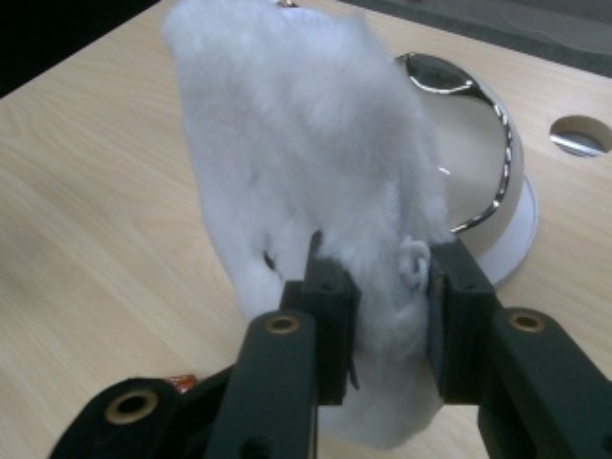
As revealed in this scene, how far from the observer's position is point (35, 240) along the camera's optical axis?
1.202 ft

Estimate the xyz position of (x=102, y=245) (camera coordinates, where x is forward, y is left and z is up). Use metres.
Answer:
(0.350, 0.163, -0.013)

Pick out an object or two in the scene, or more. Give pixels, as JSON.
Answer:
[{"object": "white plush bear-face pouch", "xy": [303, 173]}]

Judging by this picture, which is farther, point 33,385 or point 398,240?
point 33,385

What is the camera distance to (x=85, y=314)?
31.6 cm

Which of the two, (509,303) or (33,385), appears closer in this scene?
(509,303)

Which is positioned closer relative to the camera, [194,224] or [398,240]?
[398,240]

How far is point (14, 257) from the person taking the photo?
1.180 feet

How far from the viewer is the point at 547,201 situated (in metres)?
0.295

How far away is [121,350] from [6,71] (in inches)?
21.51

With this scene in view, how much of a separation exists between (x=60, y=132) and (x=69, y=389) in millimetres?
273

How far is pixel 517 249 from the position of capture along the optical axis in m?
0.265

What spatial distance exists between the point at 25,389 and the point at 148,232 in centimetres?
13.2

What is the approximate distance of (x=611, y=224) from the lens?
0.275 meters

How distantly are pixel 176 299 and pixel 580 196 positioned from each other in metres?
0.307

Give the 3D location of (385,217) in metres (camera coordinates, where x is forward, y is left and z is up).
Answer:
(0.086, -0.017, 0.003)

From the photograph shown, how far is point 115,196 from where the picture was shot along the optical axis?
37.8cm

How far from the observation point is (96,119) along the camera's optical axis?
1.463ft
